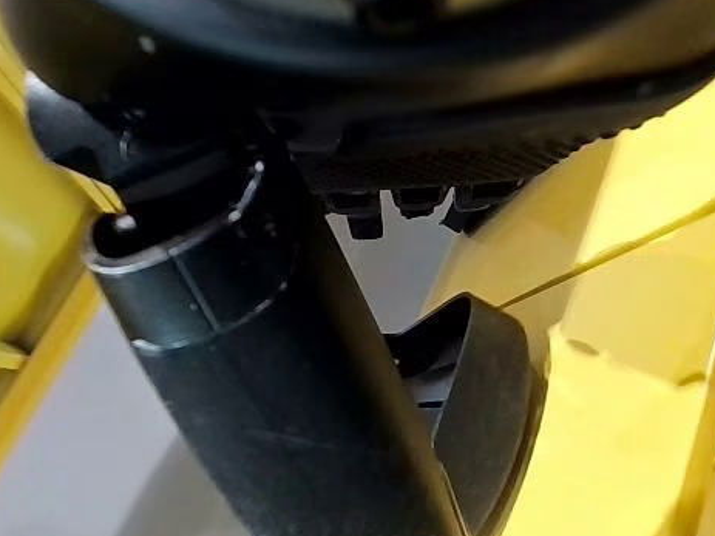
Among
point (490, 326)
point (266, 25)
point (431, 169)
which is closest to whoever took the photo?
point (266, 25)

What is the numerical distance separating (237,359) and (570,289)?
0.214m

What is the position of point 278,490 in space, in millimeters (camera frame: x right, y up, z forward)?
(-10, -29, 58)

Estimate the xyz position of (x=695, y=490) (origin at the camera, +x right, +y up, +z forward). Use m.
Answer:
(0.085, -0.056, 0.111)

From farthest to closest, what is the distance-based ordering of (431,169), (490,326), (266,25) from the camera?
(490,326)
(431,169)
(266,25)

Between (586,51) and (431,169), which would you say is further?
(431,169)

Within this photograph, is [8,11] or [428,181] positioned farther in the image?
[428,181]

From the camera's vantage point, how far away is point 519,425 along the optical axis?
0.610 ft

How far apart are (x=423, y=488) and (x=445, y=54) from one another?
0.176ft

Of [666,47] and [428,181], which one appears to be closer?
[666,47]

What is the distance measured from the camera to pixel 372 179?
7.4 cm

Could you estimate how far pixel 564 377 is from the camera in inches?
7.70

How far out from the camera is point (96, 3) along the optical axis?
4.3 cm

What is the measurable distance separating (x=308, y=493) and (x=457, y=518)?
28 mm

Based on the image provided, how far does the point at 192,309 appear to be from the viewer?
0.161 ft

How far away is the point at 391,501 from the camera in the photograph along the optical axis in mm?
60

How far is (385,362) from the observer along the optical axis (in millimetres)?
61

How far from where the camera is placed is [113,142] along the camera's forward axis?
51 mm

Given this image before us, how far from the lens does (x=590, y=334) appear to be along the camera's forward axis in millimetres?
196

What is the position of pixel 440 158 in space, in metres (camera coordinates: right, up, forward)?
(0.012, 0.015, 0.066)

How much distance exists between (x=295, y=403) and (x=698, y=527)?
0.372ft

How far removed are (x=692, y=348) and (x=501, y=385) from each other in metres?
0.072
